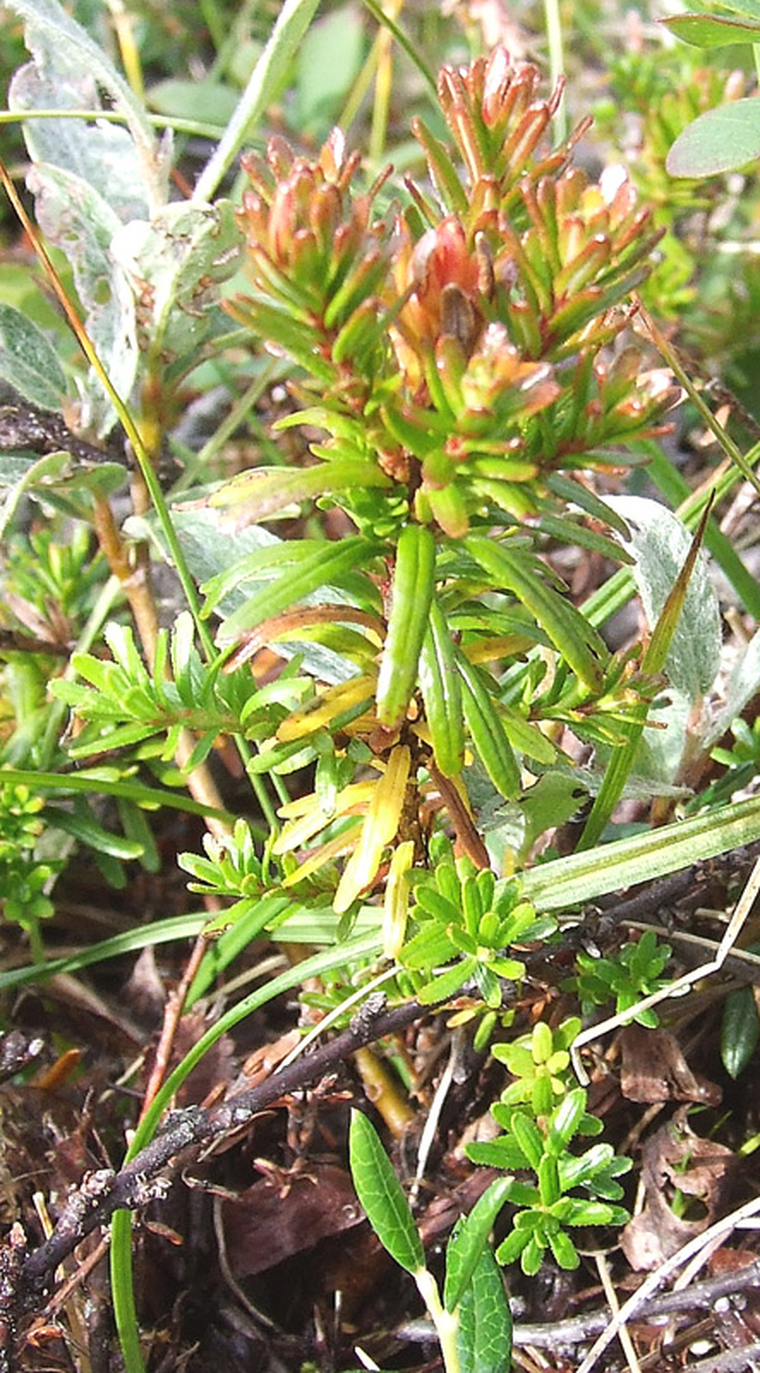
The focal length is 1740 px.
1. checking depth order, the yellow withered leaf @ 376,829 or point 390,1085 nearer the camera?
the yellow withered leaf @ 376,829
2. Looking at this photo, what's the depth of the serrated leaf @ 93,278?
205 millimeters
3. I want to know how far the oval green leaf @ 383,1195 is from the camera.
158 millimeters
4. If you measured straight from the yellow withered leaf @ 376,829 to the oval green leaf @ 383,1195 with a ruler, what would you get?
34 millimeters
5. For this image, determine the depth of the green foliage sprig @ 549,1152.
161 millimeters
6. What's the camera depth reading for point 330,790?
157 millimeters
